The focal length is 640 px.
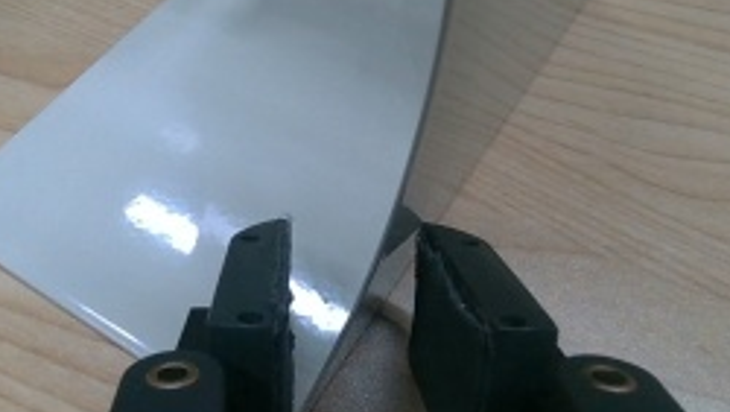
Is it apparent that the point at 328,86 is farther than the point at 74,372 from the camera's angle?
Yes

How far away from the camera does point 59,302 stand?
11.0 centimetres

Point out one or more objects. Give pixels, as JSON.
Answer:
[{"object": "bookend", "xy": [500, 39]}]

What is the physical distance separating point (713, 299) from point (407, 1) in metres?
0.10

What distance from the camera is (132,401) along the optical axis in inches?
2.39

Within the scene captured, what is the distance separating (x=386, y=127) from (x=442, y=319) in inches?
2.50

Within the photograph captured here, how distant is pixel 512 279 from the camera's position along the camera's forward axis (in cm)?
8.2

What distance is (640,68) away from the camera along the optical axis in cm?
15.5

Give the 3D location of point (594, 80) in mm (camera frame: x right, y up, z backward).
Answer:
(51, 28, -151)

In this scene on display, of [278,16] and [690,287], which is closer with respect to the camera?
[690,287]

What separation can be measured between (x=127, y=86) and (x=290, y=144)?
41 millimetres

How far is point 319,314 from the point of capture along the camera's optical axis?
0.370 feet

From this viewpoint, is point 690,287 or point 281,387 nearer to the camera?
point 281,387

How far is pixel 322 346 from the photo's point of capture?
0.359 ft

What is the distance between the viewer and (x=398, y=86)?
0.15 m

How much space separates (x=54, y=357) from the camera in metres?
0.10

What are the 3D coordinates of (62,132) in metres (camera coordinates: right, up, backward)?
(-0.066, 0.016, -0.133)

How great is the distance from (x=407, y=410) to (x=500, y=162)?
0.188 feet
